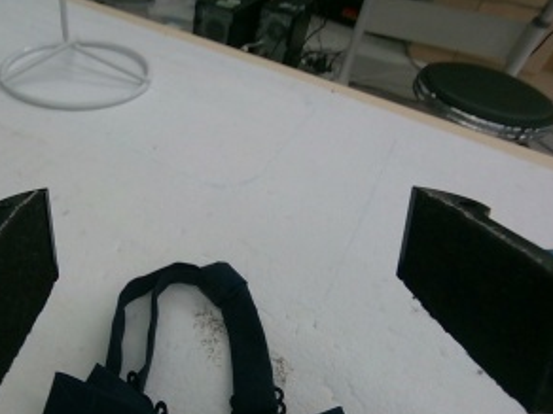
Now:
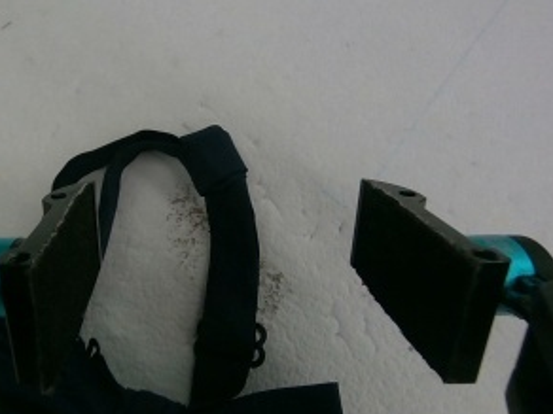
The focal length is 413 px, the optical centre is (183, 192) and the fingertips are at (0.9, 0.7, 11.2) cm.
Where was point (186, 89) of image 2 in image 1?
[193, 246]
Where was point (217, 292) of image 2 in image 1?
[241, 369]
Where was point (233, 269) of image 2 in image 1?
[250, 350]
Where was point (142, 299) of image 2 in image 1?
[184, 385]
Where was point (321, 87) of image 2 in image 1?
[279, 242]
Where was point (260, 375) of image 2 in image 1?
out of view
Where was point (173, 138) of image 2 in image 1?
[195, 268]
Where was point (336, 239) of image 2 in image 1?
[313, 331]
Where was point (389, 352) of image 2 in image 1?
[372, 407]
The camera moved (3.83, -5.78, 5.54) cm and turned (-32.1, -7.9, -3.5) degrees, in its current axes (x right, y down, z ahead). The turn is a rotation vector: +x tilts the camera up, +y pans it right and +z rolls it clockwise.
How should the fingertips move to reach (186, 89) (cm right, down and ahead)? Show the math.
In image 1: (193, 246)
Lens distortion: small
With the camera's turn undone = (193, 246) rotated by (32.1, 7.9, 3.5) degrees = (260, 4)
Shift in y = 4 − 89 = -85 px
Pixels from centre = 4 − 192 = -188 px
Depth = (focal length × move down − pixels from centre × move ahead) ÷ shift = (413 × (-5.78) − (-188) × 5.54) ÷ (-85) = (-2387.14 − (-1041.52)) ÷ (-85) = -1345.62 ÷ (-85) = 15.8 cm
Right of the camera = (x − centre x) × depth ÷ focal length = (186 − 183) × 15.8 ÷ 413 = 0.1 cm
Down from the camera = (y − centre y) × depth ÷ focal length = (89 − 192) × 15.8 ÷ 413 = -3.9 cm
Offset = (right, down, depth) − fingertips = (0.1, -3.9, 15.8) − (0.9, 0.7, 11.2) = (-0.8, -4.6, 4.6) cm
Would the fingertips close on that exact spot? no
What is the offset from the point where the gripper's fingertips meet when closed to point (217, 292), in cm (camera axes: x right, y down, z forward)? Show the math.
In image 1: (241, 369)
Lens distortion: small
With the camera's turn undone = (241, 369) rotated by (32.1, 7.9, 3.5) degrees = (292, 133)
Shift in y = 133 − 292 = -159 px
Pixels from centre = 133 − 192 = -59 px
Depth = (focal length × move down − pixels from centre × move ahead) ÷ shift = (413 × (-5.78) − (-59) × 5.54) ÷ (-159) = (-2387.14 − (-326.86)) ÷ (-159) = -2060.28 ÷ (-159) = 13.0 cm
Right of the camera = (x − centre x) × depth ÷ focal length = (217 − 183) × 13.0 ÷ 413 = 1.1 cm
Down from the camera = (y − centre y) × depth ÷ focal length = (292 − 192) × 13.0 ÷ 413 = 3.1 cm
Offset = (right, down, depth) − fingertips = (1.1, 3.1, 13.0) − (0.9, 0.7, 11.2) = (0.2, 2.4, 1.8) cm
Would the fingertips close on that exact spot? no
